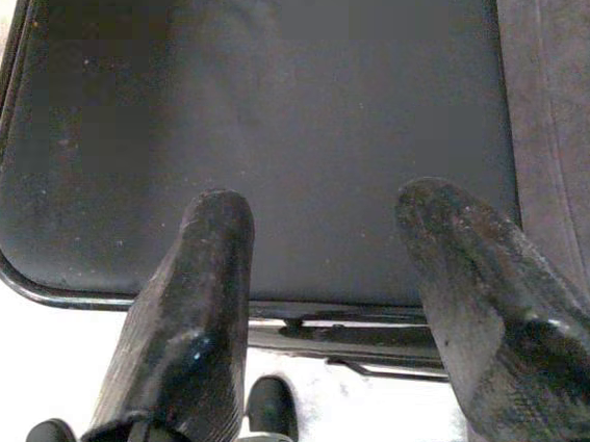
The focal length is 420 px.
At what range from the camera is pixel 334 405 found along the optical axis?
25.65 inches

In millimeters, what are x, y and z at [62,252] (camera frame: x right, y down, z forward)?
(-162, 22, 289)

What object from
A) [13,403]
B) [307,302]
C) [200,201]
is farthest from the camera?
[13,403]

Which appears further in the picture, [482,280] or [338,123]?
[338,123]

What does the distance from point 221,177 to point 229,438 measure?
0.813 ft

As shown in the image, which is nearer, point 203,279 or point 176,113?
point 203,279

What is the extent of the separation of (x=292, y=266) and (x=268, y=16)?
0.677 feet

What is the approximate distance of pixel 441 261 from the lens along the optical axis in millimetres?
79

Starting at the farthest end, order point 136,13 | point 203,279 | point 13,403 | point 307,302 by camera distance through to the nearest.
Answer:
point 13,403
point 136,13
point 307,302
point 203,279

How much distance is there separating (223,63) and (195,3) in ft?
0.204

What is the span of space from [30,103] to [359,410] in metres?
0.589

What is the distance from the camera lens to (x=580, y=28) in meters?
0.366

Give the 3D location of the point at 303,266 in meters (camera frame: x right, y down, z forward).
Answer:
(0.006, 0.032, 0.293)

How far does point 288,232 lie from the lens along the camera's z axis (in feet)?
0.978

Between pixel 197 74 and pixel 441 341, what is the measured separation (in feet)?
0.974

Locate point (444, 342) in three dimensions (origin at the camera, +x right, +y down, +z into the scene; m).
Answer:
(0.029, 0.024, 0.084)

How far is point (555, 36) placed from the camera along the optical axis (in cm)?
36.8

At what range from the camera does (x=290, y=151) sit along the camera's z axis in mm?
313

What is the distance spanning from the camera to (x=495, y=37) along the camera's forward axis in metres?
0.362

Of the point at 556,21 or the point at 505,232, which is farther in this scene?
the point at 556,21

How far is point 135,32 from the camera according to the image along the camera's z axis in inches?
13.12

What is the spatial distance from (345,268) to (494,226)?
0.739 ft

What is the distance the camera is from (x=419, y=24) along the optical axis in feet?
1.144
